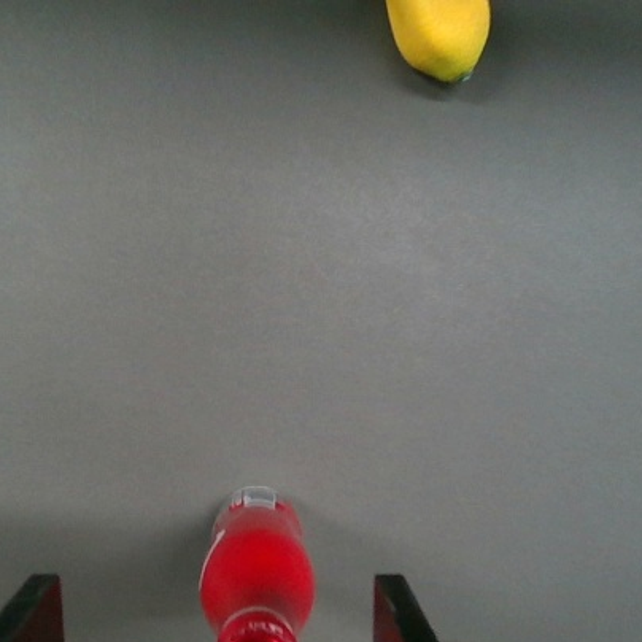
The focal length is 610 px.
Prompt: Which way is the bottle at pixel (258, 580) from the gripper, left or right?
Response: That's right.

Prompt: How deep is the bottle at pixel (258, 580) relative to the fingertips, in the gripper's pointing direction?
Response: It's 0.085 m.

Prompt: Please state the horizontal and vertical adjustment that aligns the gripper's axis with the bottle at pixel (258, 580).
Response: You'd move 0.013 m right and 0.037 m down.

